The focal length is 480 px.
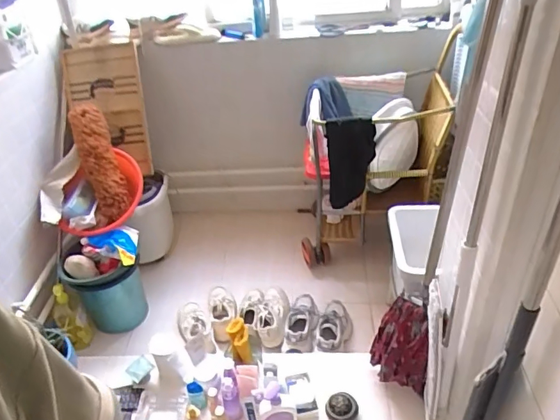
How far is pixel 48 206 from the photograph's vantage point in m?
1.473

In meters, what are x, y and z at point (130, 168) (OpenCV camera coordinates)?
(-0.460, -0.127, 1.481)

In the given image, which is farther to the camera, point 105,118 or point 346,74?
point 105,118

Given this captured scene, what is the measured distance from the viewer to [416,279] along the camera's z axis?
1232mm

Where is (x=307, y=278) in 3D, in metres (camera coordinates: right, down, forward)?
(0.098, 0.244, 1.700)

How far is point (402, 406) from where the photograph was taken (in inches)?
50.54

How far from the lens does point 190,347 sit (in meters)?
1.348

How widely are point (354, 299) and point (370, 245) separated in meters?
0.202

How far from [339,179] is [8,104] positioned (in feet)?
3.502

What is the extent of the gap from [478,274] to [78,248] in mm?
1151

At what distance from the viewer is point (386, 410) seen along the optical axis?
1272 millimetres

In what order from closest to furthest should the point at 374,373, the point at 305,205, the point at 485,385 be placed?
the point at 485,385 < the point at 374,373 < the point at 305,205

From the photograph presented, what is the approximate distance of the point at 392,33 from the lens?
33.96 inches

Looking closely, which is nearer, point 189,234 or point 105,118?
point 105,118

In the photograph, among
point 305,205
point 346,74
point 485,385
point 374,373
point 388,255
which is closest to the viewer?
point 485,385

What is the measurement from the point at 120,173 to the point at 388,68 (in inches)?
33.58

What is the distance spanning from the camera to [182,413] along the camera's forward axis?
1.287 m

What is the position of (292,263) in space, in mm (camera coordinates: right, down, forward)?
(45, 189, 1698)

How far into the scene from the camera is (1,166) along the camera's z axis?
150.1 cm

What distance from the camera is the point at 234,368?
1.242 m

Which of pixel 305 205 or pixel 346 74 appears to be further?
pixel 305 205

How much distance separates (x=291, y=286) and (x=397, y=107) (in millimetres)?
812

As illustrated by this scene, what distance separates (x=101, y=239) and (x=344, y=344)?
80.0 cm
